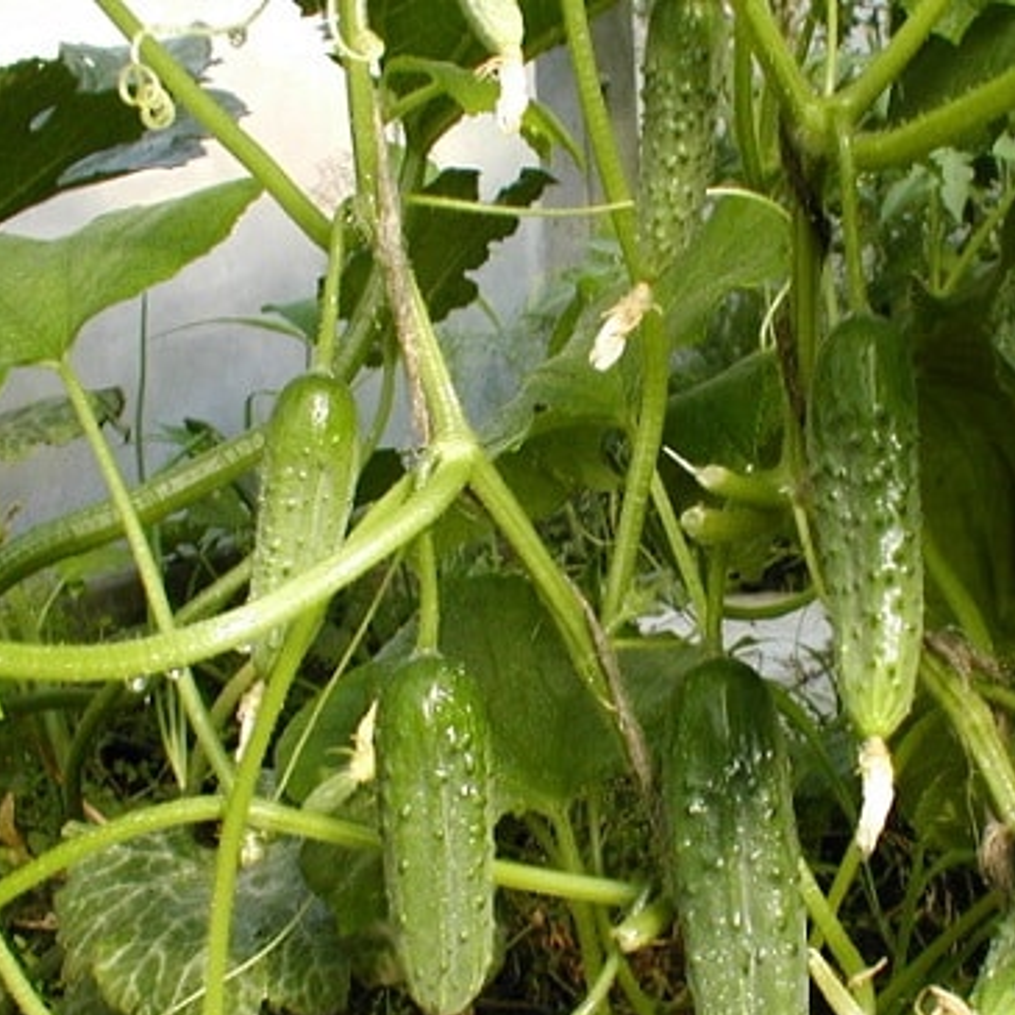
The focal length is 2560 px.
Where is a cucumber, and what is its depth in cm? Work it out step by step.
Location: (866, 538)
Endpoints: (860, 315), (871, 849)
Size in pixels = √((871 − 860)² + (849 − 315)²) = 534 px
Actual size ≈ 12.6 cm
Depth = focal length × actual size ÷ size in pixels = 2560 × 12.6 ÷ 534 = 60.4 cm
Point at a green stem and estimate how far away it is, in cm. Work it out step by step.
Location: (143, 565)
Endpoints: (65, 360), (226, 782)
Size in pixels = √((226 − 65)² + (782 − 360)²) = 452 px
Actual size ≈ 12.3 cm
Depth = focal length × actual size ÷ size in pixels = 2560 × 12.3 ÷ 452 = 69.7 cm
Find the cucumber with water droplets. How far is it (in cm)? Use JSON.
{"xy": [437, 830], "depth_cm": 60.8}
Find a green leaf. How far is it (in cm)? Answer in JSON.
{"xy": [6, 315], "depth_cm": 71.4}
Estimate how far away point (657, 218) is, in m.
0.672
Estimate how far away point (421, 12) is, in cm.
80.5
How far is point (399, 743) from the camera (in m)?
0.610
